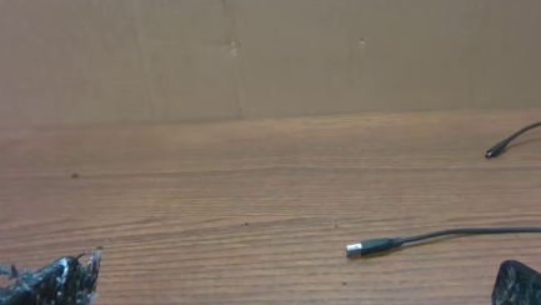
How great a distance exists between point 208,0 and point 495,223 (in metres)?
0.468

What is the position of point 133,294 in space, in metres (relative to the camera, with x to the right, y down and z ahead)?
(-0.115, 0.119, 0.356)

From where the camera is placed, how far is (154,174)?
21.07 inches

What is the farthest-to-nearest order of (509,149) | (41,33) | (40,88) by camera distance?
(40,88), (41,33), (509,149)

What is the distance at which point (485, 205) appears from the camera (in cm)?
39.0

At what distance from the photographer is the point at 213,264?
14.74 inches

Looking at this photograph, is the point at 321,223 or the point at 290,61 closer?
the point at 321,223

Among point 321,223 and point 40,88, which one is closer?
point 321,223

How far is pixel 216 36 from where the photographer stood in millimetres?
607

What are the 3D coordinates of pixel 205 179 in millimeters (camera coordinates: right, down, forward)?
(-79, 32, 509)

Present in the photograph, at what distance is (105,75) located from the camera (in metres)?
0.669

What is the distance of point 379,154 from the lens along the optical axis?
506 millimetres

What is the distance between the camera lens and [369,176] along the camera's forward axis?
1.518 feet

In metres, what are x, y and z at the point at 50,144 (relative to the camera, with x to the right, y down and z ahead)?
(-0.350, -0.014, 0.668)

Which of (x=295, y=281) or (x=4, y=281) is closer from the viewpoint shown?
(x=295, y=281)

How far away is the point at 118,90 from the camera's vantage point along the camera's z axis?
678mm

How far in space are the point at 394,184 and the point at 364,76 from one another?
213mm

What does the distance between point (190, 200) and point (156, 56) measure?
0.279 metres

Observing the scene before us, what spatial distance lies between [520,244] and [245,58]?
436 millimetres

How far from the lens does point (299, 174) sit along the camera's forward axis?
48.8 cm

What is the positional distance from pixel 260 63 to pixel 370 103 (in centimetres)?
17.9

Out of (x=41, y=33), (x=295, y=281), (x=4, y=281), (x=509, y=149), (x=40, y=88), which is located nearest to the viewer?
(x=295, y=281)

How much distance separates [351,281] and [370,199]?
0.380 ft
